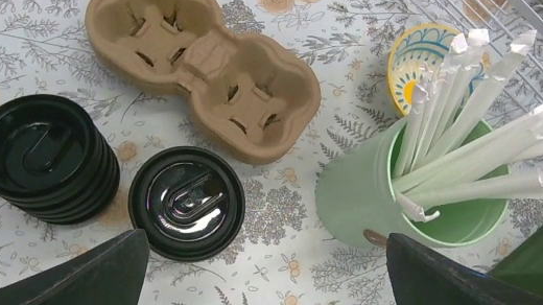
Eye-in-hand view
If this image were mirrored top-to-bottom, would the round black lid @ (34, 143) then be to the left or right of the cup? left
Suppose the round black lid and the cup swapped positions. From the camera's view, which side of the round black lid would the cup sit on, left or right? left
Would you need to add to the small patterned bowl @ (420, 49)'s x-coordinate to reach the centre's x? no
